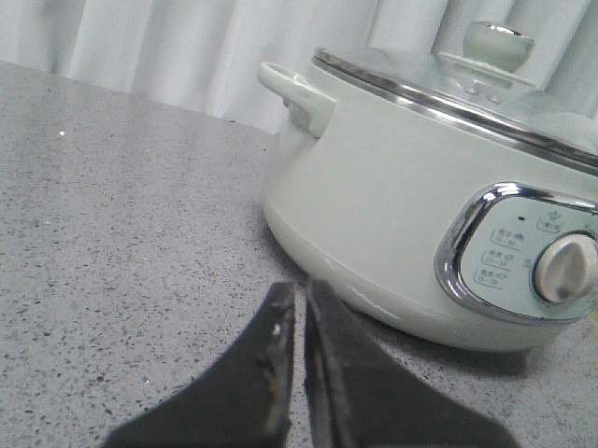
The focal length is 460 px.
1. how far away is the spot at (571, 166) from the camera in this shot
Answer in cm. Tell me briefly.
Maybe 23.8cm.
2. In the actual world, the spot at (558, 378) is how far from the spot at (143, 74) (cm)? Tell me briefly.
55.9cm
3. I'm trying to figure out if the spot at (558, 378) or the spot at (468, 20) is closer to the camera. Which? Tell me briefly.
It's the spot at (558, 378).
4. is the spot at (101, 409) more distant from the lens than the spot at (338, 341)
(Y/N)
Y
